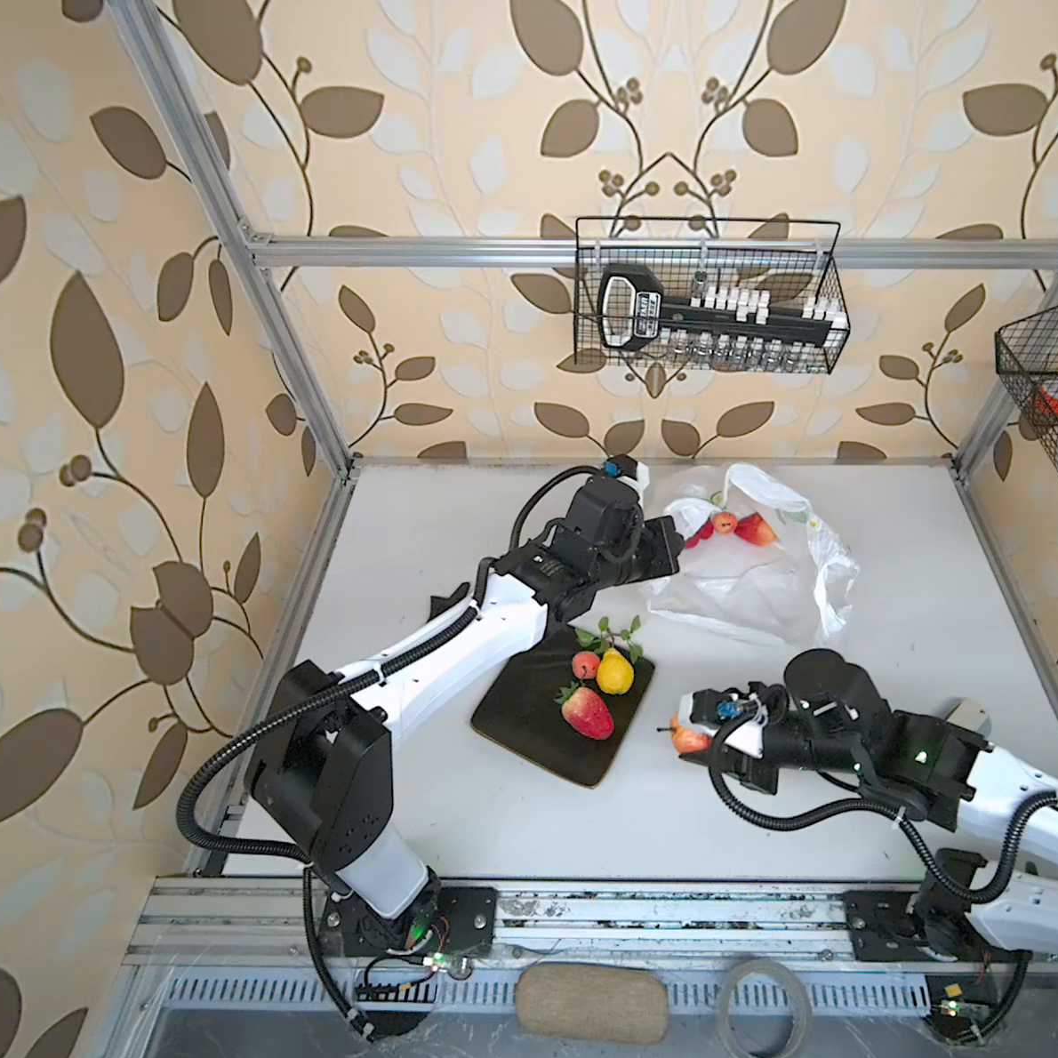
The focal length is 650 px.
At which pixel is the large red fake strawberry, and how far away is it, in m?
(588, 714), 0.867 m
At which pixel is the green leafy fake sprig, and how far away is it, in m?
(602, 640), 0.963 m
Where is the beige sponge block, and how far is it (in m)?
(592, 993), 0.681 m
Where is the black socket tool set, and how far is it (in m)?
(730, 324), 0.847 m
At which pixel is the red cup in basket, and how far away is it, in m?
(1057, 394), 0.890 m
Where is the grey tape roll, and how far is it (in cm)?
(725, 991), 70.7 cm
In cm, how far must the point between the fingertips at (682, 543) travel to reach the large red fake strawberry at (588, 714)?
26.0
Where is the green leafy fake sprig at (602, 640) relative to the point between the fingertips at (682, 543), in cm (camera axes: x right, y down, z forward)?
-10.3, 14.6, 13.9
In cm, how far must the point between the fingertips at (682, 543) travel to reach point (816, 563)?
16.3
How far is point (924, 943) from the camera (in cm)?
72.8
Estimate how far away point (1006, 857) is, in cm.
48.5
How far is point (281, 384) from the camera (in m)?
1.08
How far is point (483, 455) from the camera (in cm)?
126.5
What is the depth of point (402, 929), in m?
0.65
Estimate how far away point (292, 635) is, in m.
1.04
